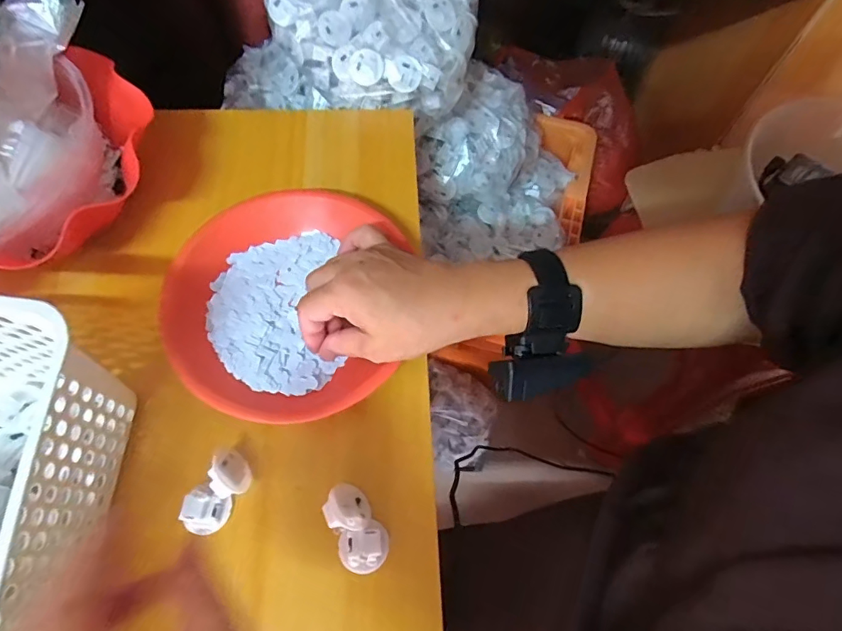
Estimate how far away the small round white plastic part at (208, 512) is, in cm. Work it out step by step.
Edge pixels: (209, 484), (185, 529)
True size ≈ 3.4 cm
Apparent size = √((209 - 185)² + (529 - 484)²) = 51 px
Focal length ≈ 490 px
Distance from the camera = focal length × true size / apparent size = 490 × 3.4 / 51 = 32.7 cm
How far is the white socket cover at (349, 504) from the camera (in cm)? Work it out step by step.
Edge pixels: (321, 509), (371, 509)
True size ≈ 3.4 cm
Apparent size = 371 - 321 = 50 px
Distance from the camera = focal length × true size / apparent size = 490 × 3.4 / 50 = 33.3 cm
